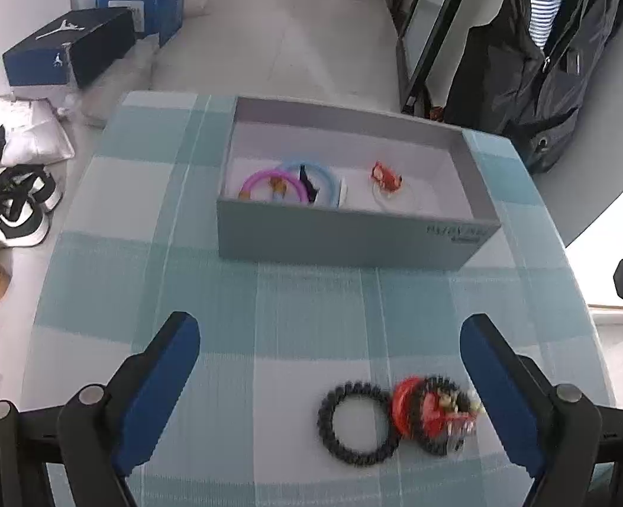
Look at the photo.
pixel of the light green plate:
not in the image
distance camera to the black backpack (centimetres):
37.5
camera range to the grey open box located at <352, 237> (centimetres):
21.8
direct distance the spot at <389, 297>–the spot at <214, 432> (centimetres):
14.2
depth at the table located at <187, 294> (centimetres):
21.7
